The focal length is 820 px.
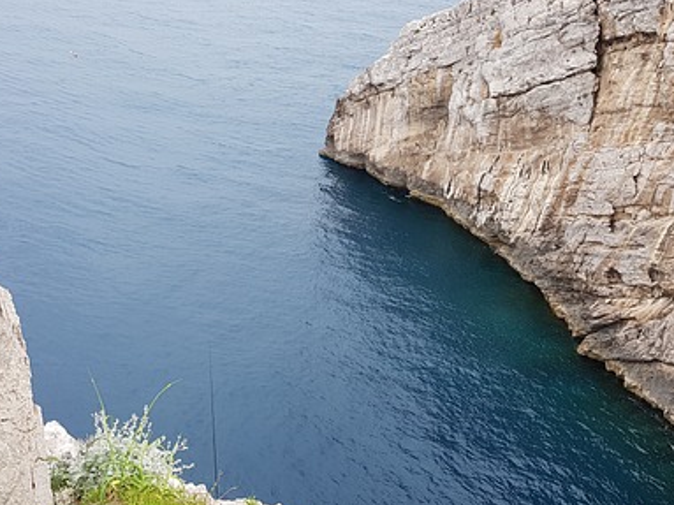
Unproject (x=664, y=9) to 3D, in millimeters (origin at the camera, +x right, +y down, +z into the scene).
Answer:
(18972, -14122, 48935)

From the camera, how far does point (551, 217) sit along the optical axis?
54.4 metres

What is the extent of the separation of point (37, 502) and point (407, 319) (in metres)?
40.8

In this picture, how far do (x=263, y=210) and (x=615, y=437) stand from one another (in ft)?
109

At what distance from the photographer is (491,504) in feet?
118

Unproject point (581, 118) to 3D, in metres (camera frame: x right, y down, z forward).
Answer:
(15.68, -8.61, 53.78)

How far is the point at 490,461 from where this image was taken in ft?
127

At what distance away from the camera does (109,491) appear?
15.6m

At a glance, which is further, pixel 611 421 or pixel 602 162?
pixel 602 162

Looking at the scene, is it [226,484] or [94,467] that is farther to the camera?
[226,484]

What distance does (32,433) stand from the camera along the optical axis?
11.7m

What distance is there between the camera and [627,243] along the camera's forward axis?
48842 mm

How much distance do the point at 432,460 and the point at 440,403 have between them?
16.2 ft

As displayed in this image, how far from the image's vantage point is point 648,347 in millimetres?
45804

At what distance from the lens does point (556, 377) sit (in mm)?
46493

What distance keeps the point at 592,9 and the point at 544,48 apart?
380 centimetres

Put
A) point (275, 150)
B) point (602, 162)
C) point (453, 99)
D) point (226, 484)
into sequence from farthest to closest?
point (275, 150), point (453, 99), point (602, 162), point (226, 484)

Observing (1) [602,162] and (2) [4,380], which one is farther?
(1) [602,162]

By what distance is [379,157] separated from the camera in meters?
73.2

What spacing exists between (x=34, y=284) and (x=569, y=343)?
33.0 metres

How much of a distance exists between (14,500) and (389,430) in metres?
31.3

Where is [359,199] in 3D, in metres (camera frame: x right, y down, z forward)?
(1.91, -4.50, 69.97)

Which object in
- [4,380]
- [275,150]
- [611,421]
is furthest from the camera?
[275,150]
